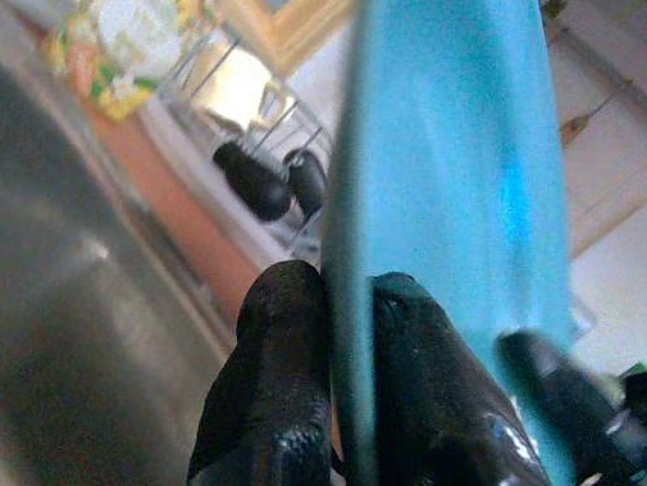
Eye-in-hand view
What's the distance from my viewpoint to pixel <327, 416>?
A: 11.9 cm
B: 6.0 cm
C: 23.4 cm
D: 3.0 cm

B: 6.0 cm

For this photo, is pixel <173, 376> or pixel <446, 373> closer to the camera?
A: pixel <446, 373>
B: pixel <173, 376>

A: pixel <446, 373>

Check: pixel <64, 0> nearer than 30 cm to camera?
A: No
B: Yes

A: No

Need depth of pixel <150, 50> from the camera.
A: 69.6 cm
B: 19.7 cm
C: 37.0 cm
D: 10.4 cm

C: 37.0 cm

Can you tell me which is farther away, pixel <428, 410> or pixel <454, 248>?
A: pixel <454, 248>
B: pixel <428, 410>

A: pixel <454, 248>

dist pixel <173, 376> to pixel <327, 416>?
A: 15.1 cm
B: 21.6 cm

B: 21.6 cm

